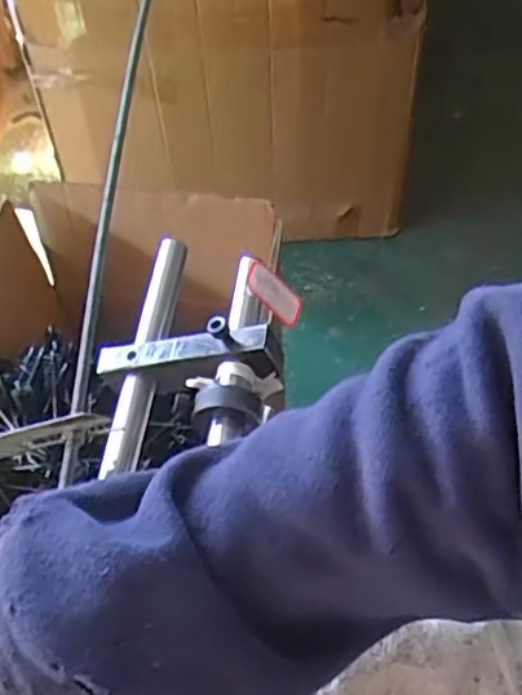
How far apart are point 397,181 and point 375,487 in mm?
1294

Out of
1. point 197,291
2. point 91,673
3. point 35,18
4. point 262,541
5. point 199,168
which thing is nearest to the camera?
point 91,673

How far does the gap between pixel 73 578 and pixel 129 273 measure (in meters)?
0.77

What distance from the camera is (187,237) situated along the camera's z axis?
921mm

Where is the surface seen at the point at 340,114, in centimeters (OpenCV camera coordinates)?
(14.7, -41.6, 135.5)

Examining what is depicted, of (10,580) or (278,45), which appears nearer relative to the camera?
(10,580)

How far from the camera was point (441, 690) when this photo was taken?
1.137ft

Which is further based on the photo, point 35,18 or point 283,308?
point 35,18

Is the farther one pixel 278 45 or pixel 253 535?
pixel 278 45

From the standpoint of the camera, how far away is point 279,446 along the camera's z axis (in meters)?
0.25

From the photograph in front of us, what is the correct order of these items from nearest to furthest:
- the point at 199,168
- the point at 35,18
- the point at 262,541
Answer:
the point at 262,541 → the point at 35,18 → the point at 199,168

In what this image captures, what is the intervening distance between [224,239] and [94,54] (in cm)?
45.8

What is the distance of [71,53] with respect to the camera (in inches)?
46.46

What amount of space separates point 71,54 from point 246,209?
0.50 meters

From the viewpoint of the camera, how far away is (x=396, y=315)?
1.39 m

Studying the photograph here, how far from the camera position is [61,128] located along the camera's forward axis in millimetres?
1297

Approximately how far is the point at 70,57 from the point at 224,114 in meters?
0.26

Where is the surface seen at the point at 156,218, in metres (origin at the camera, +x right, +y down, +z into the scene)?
(-0.124, -0.153, 0.914)

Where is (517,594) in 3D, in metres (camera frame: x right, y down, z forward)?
(0.090, 0.087, 0.246)

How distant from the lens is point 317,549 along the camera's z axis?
234mm

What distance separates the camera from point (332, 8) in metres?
1.16

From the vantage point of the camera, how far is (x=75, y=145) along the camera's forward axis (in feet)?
4.33

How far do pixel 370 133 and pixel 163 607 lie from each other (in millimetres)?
1274
